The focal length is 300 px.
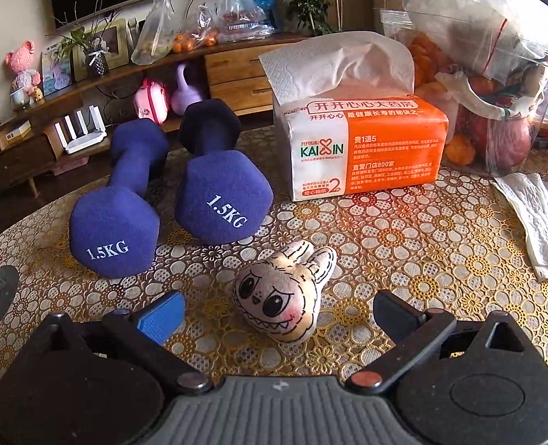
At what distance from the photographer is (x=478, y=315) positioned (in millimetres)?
138

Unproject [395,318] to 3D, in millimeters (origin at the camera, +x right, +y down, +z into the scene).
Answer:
(52, 41, 115)

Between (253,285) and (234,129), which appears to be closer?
(253,285)

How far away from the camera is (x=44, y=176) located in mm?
1333

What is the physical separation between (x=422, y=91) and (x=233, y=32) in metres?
1.21

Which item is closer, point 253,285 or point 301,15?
point 253,285

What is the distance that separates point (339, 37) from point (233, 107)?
46.20 inches

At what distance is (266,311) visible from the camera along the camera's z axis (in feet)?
0.45

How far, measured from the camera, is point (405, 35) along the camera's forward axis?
0.695 feet

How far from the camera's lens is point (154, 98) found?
1.18 metres

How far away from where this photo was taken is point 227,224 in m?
0.18

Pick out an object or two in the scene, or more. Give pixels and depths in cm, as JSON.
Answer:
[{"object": "orange tissue pack", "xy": [366, 148], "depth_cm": 20.0}]

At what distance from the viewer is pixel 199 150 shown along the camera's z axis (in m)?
0.23

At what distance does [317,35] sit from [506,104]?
1.25 metres

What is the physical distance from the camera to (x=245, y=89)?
1241 millimetres

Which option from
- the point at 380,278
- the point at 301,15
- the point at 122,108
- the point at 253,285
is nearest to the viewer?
the point at 253,285

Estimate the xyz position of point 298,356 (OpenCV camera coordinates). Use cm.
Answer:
(1.2, 6.7, 13.9)

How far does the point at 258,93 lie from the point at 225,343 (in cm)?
129.7
